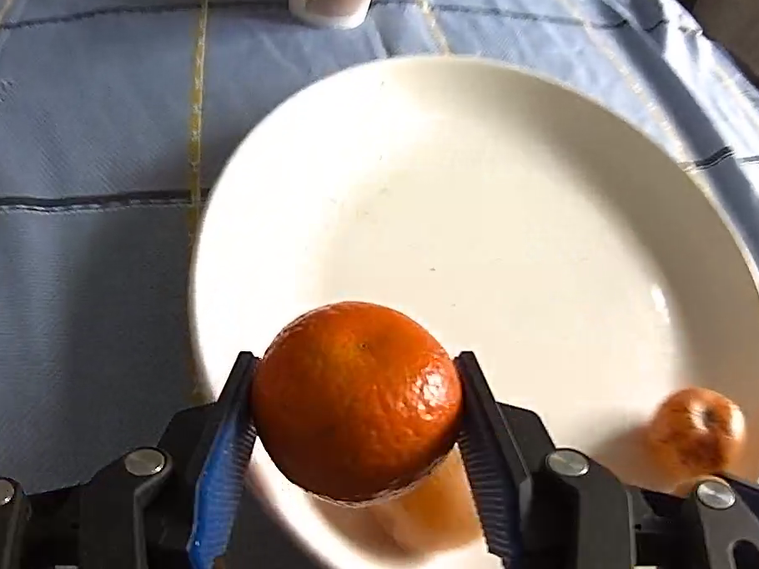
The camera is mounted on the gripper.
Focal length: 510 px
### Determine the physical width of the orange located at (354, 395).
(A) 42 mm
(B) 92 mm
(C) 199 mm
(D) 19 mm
A

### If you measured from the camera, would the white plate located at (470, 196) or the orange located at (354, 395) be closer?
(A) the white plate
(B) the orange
B

